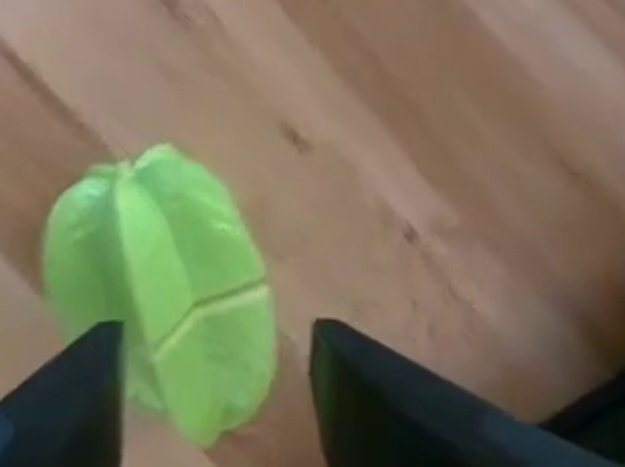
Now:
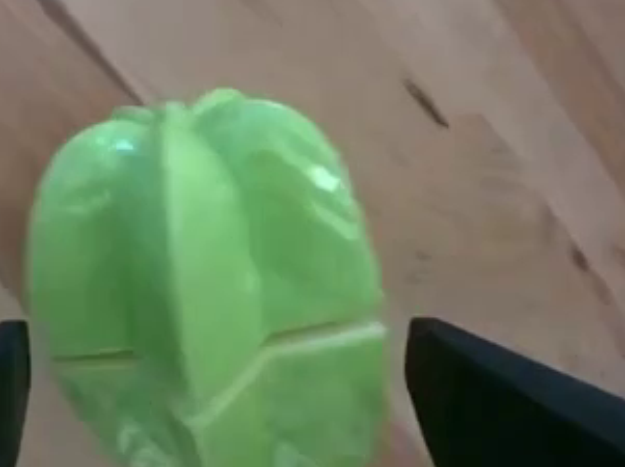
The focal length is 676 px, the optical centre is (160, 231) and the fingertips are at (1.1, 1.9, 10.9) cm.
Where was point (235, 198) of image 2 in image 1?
[164, 222]
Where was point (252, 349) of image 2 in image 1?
[185, 310]
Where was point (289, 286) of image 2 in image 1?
[205, 270]
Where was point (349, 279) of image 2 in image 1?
[245, 263]
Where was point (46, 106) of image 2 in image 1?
[43, 155]
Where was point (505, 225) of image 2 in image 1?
[356, 213]
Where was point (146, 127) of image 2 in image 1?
[107, 180]
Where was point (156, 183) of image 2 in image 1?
[113, 219]
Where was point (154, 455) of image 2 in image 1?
[138, 384]
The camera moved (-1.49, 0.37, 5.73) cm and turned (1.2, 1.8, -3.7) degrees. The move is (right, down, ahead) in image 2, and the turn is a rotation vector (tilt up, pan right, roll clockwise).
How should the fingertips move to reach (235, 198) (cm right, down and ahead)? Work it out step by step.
Match in image 1: (164, 222)
Lens distortion: small
Without the rotation = (164, 222) rotated by (-1.2, -1.8, 3.7) degrees = (143, 236)
Shift in x = 143 - 235 = -92 px
Pixels from centre = 143 - 160 = -17 px
Depth = (focal length × move right - pixels from centre × move ahead) / shift = (676 × (-1.49) - (-17) × 5.73) / (-92) = (-1007.24 - (-97.41)) / (-92) = -909.83 / (-92) = 9.9 cm
Right of the camera = (x - centre x) × depth / focal length = (235 - 160) × 9.9 / 676 = 1.1 cm
Down from the camera = (y - centre y) × depth / focal length = (198 - 231) × 9.9 / 676 = -0.5 cm
From the fingertips = (right, down, depth) - fingertips = (1.1, -0.5, 9.9) - (1.1, 1.9, 10.9) = (0.0, -2.4, -1.0) cm
Between the fingers? no
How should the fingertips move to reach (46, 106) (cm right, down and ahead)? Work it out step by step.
Match in image 1: (43, 155)
Lens distortion: small
Without the rotation = (43, 155) rotated by (-1.2, -1.8, 3.7) degrees = (26, 161)
Shift in y = 161 - 106 = 55 px
Pixels from centre = 161 - 231 = -70 px
Depth = (focal length × move down - pixels from centre × move ahead) / shift = (676 × 0.37 - (-70) × 5.73) / 55 = (250.12 - (-401.1)) / 55 = 651.22 / 55 = 11.8 cm
Right of the camera = (x - centre x) × depth / focal length = (46 - 160) × 11.8 / 676 = -2.0 cm
Down from the camera = (y - centre y) × depth / focal length = (106 - 231) × 11.8 / 676 = -2.2 cm
From the fingertips = (right, down, depth) - fingertips = (-2.0, -2.2, 11.8) - (1.1, 1.9, 10.9) = (-3.1, -4.1, 0.9) cm
Between the fingers? no
